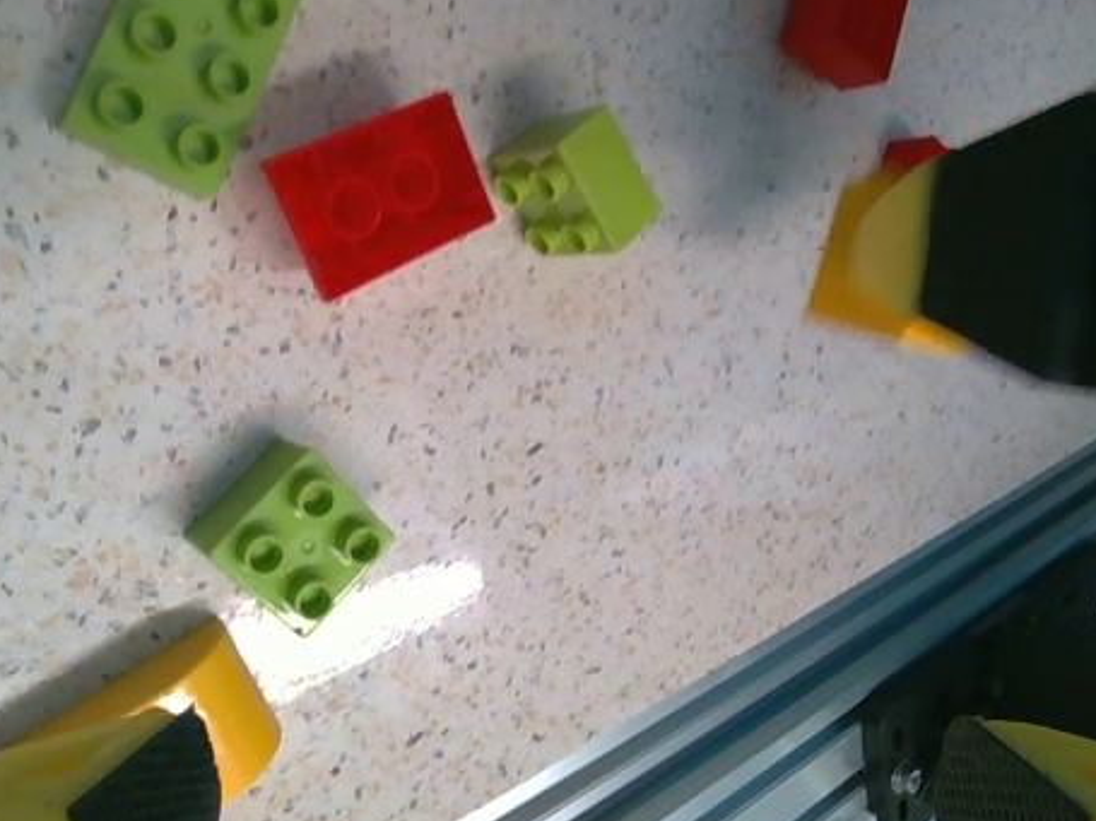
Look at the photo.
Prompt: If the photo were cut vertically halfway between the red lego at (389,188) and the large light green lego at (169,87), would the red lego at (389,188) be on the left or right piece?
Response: Right.

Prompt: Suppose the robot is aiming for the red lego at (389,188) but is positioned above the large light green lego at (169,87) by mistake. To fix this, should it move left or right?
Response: Right.

